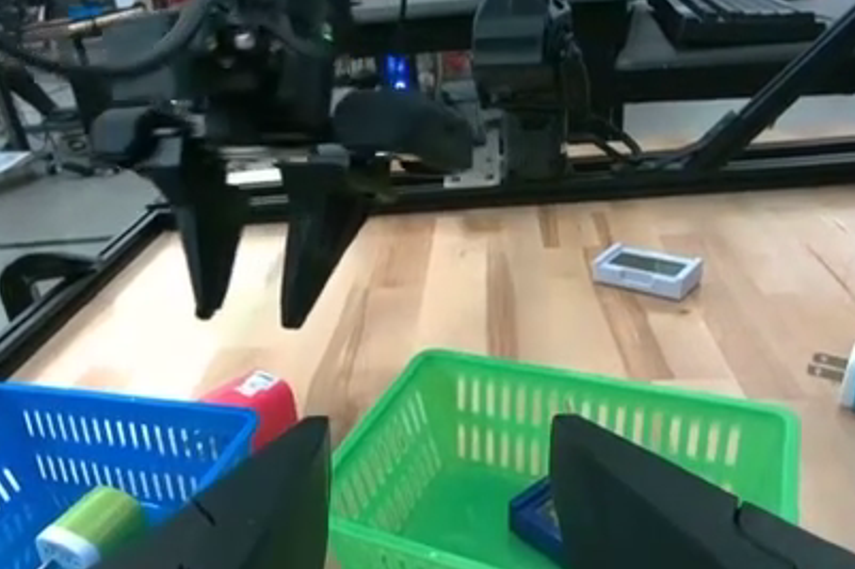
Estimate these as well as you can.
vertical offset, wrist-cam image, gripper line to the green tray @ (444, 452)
down by 11.0 centimetres
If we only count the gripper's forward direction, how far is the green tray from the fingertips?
18.1 centimetres
